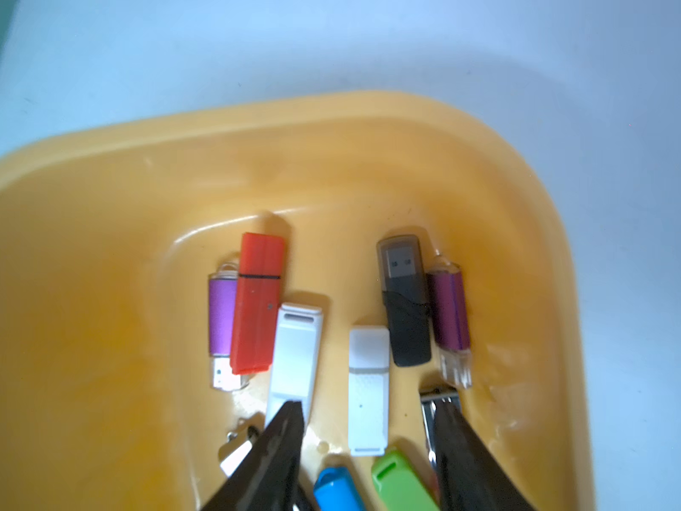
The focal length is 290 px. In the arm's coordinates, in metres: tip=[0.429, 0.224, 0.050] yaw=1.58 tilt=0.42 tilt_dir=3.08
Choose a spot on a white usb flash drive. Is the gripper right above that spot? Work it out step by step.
White usb flash drive: at (367, 388)
Going straight down, the gripper lands at: (359, 376)
Gap right in the picture ≈ 0.004 m
Gap up in the picture ≈ -0.006 m
Picture right, in the arm's axes = (cos(yaw), sin(yaw)) = (cos(1.58), sin(1.58)) = (-0.009, 1.000)
Picture up, in the arm's axes = (-sin(yaw), cos(yaw)) = (-1.000, -0.009)
Move = gap right × picture right + gap up × picture up = 0.004 × (-0.009, 1.000) + (-0.006) × (-1.000, -0.009) = (0.006, 0.004) m
New position = tip + move = (0.429, 0.224) + (0.006, 0.004) = (0.435, 0.228) m
Length of the move = √(0.006² + 0.004²) = 0.007 m
Lined up (within 0.02 m)? 0.007 < 0.02, so yes
